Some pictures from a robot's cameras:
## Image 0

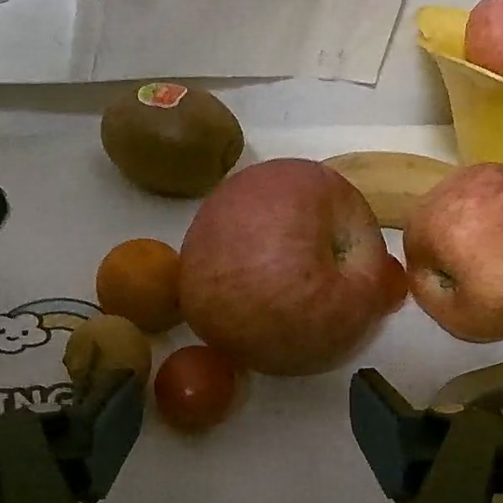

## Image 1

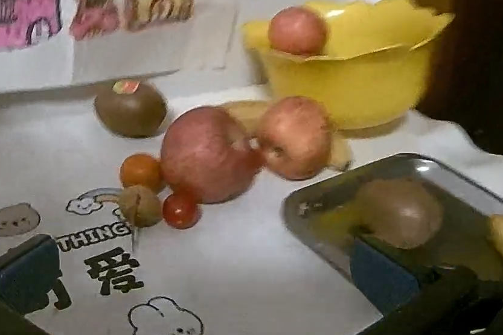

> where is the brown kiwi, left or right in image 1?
left
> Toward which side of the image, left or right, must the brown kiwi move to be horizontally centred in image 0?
right
